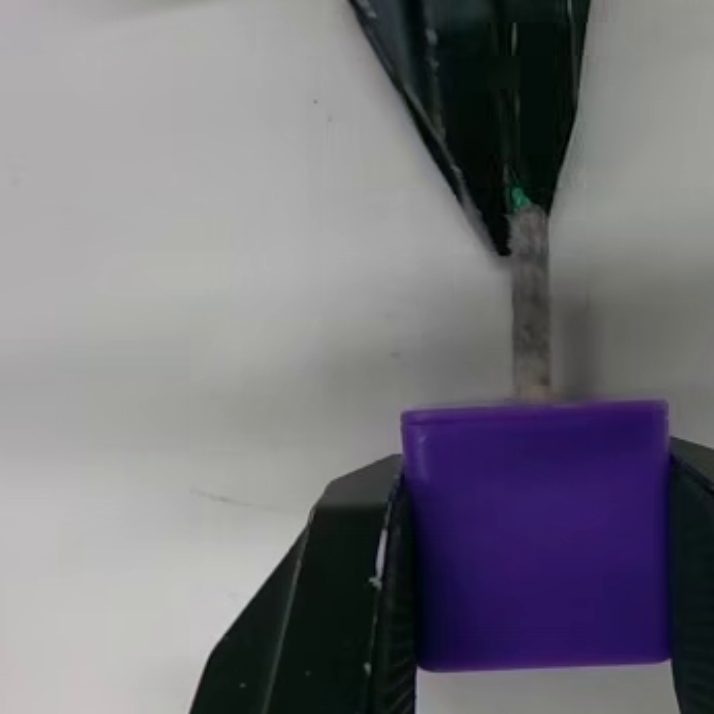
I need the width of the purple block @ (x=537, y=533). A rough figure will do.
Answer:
About 3 cm.
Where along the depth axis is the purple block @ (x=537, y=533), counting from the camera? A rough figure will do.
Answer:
About 8 cm.
